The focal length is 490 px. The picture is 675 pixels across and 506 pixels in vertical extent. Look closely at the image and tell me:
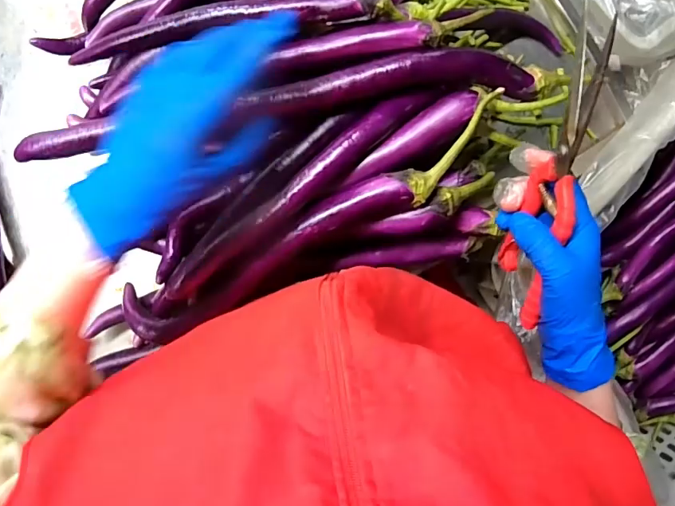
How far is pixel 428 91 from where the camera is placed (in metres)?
0.373

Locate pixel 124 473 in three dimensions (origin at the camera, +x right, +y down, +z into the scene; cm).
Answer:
(-10.2, 11.2, 21.0)

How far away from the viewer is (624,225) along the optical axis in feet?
1.667

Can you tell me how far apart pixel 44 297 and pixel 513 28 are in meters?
0.528

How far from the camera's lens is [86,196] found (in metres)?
0.262

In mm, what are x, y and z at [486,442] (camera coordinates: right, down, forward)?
(72, 88, 210)

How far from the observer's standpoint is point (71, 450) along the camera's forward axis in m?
0.234

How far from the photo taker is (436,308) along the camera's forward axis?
0.345m

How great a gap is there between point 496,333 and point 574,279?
3.22 inches

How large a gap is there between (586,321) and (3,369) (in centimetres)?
37.9

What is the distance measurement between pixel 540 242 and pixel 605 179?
0.584 ft

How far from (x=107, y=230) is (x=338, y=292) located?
14.0 centimetres

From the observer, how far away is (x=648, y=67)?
538mm

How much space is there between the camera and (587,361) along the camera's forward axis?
1.014ft

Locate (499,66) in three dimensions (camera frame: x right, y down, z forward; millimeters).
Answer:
(136, -147, 361)

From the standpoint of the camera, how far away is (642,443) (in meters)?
0.323

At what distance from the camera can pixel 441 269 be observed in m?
0.732
